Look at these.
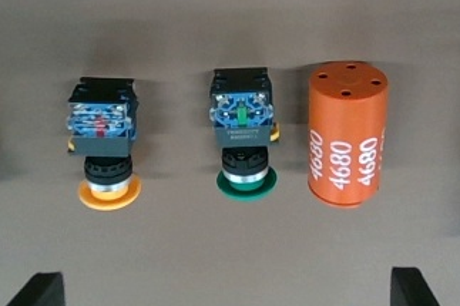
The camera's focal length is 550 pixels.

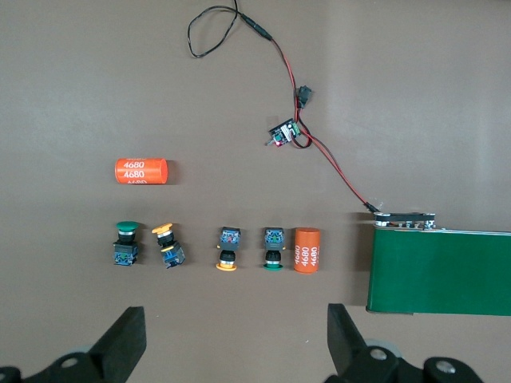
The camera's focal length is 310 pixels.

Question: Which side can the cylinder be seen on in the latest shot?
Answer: left

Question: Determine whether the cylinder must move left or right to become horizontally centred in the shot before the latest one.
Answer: left

